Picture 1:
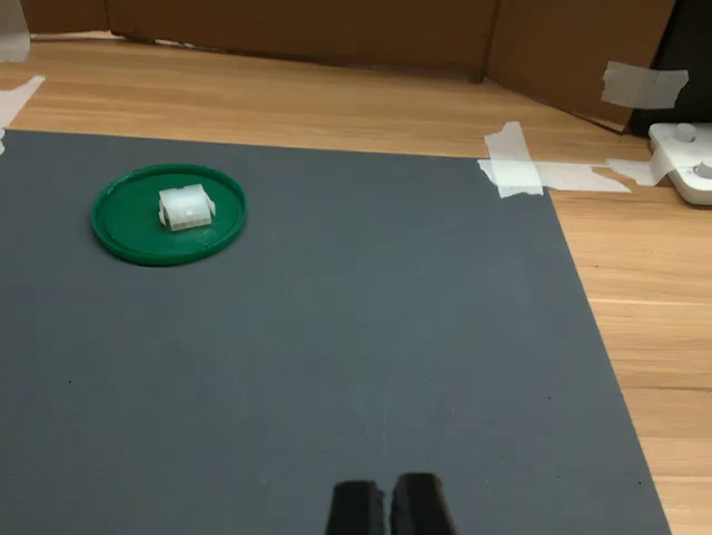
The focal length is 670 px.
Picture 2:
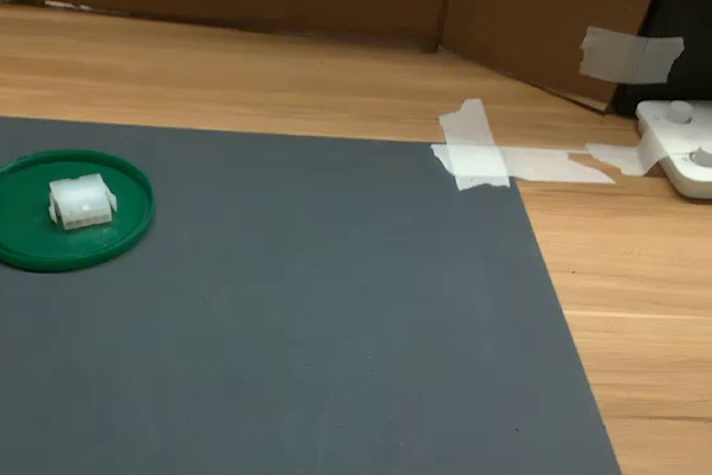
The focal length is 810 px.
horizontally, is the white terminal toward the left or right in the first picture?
left
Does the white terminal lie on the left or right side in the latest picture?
left
